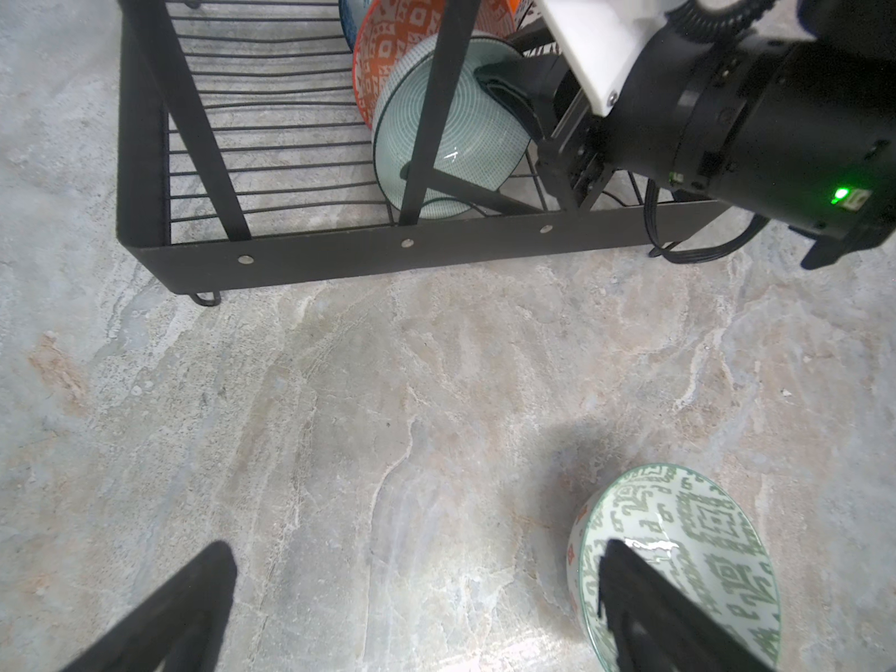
- is the gripper right of the dish rack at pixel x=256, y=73
(yes/no)
- Yes.
- How far would the fingers have to move in a straight line to touch the bowl at pixel x=663, y=507? Give it in centimetres.
- The bowl at pixel x=663, y=507 is 22.7 cm away.
- What is the depth gap between the gripper fingertips and the dish rack, along the approach direction only? Give it in centimetres.
- 32.5 cm ahead.
